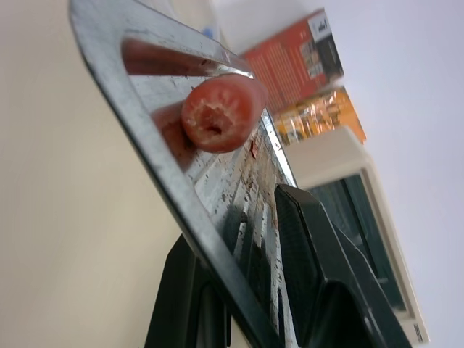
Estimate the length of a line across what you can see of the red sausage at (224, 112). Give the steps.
Actual size ~ 1.8 cm
Edge pixels: (192, 90), (252, 131)
Size in the image = sqrt((252 - 192)**2 + (131 - 90)**2) = 73 px
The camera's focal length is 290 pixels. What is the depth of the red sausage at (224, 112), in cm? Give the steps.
Distance = focal length * actual size / size in the image = 290 * 1.8 / 73 = 7.2 cm
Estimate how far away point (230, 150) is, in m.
0.072
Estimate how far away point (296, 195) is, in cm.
8.3
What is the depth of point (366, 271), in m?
0.062
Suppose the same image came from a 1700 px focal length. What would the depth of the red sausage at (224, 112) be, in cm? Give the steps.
Distance = focal length * actual size / size in the image = 1700 * 1.8 / 73 = 41.9 cm
